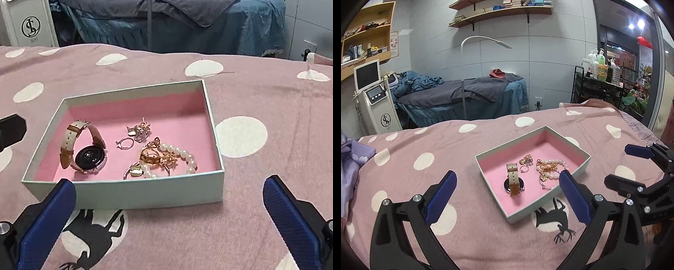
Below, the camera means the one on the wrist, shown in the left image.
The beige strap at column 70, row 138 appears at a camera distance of two hundred thirty-eight millimetres.
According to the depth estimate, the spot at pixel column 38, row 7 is one thousand one hundred sixty-two millimetres from the camera.
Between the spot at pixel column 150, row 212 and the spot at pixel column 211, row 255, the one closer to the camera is the spot at pixel column 211, row 255.
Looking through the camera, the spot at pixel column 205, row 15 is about seven hundred forty-three millimetres away.
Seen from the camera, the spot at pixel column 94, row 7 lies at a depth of one thousand two hundred thirty-six millimetres.
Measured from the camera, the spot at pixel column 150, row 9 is seven hundred thirty-one millimetres away.
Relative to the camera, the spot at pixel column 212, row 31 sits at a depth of seven hundred eighty-seven millimetres.
